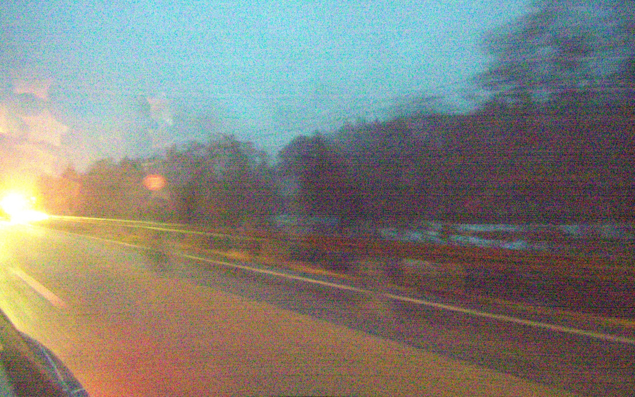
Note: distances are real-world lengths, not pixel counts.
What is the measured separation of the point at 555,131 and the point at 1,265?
73.8 ft

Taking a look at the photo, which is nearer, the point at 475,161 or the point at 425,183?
the point at 475,161

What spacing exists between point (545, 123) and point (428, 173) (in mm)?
8300

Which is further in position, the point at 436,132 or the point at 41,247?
the point at 436,132

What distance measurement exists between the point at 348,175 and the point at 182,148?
99.1 ft

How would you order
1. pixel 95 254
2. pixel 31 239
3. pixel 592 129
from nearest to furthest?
pixel 95 254
pixel 31 239
pixel 592 129

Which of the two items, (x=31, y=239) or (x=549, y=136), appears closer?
(x=31, y=239)

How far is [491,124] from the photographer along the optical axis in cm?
2076

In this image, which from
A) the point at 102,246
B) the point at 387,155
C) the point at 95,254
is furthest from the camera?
the point at 387,155

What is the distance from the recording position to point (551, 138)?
16698 mm

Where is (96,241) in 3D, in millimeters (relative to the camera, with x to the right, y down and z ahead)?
(-8661, 1708, 13233)

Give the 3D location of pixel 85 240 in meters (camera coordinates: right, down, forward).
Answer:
(-9.30, 1.72, 13.51)

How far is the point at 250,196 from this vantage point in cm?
4698

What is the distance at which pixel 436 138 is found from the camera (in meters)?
25.9

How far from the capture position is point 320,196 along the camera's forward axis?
35.7 m

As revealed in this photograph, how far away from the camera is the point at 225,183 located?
5085cm

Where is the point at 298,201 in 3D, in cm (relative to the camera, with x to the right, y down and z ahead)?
(-162, 51, 3741)

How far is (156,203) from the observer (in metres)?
46.8

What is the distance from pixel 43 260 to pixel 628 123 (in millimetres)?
24475

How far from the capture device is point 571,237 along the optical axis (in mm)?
17050

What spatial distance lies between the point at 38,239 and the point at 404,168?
84.9 feet

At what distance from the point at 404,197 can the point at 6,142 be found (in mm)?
28994

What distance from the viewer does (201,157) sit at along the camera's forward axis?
50331mm
